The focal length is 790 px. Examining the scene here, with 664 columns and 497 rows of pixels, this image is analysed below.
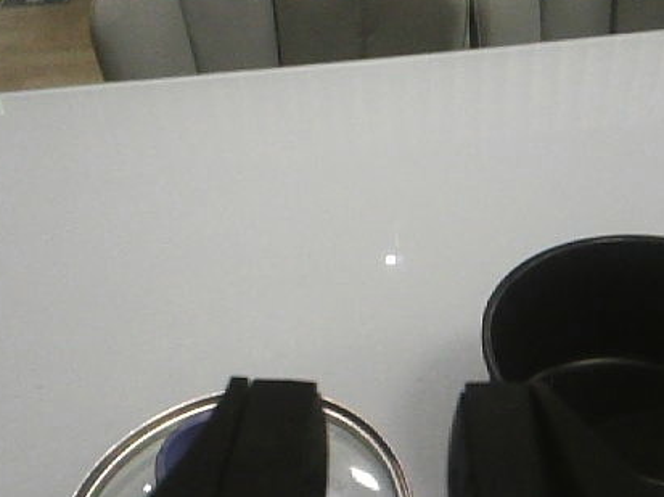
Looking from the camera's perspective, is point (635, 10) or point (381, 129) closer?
point (381, 129)

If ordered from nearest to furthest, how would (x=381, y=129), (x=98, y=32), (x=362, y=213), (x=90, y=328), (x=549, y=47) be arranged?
(x=90, y=328), (x=362, y=213), (x=381, y=129), (x=549, y=47), (x=98, y=32)

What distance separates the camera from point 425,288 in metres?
0.543

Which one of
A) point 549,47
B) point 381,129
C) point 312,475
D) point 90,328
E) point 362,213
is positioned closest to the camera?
point 312,475

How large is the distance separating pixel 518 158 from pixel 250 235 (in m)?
0.247

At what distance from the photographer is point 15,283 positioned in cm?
58.6

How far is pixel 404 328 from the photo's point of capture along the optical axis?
51.0 cm

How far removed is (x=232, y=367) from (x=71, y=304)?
0.139 meters

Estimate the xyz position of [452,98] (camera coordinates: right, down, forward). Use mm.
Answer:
(121, -151, 792)

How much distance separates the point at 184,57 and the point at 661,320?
0.813 m

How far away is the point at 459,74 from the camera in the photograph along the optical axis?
837 mm

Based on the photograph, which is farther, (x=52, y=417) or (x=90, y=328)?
(x=90, y=328)

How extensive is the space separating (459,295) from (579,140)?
254mm

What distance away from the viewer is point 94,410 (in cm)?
47.7

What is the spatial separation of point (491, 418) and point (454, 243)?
0.495 metres

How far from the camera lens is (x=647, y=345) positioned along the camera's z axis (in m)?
0.442

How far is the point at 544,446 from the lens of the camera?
91 millimetres

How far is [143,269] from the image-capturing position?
0.589 m

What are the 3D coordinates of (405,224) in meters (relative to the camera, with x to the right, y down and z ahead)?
(0.058, -0.019, 0.613)

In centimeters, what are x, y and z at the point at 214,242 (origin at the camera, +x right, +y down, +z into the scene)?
(-8.9, -0.5, 61.2)

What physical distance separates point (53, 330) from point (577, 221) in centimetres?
38.4

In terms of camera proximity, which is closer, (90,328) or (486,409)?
(486,409)

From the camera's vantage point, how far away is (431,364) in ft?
1.576
